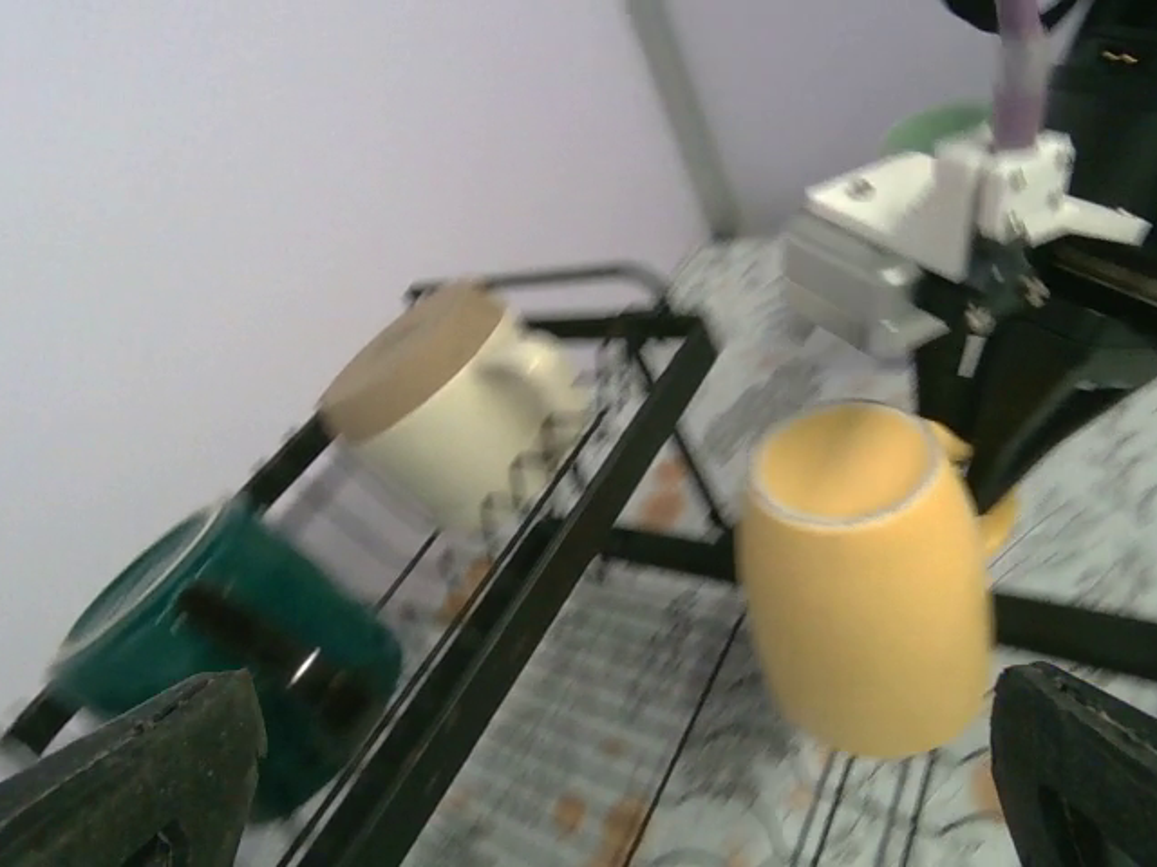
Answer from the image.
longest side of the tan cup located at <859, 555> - 12 cm
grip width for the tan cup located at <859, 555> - 7 cm
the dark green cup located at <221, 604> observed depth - 23 cm
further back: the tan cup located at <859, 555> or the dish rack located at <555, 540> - the dish rack
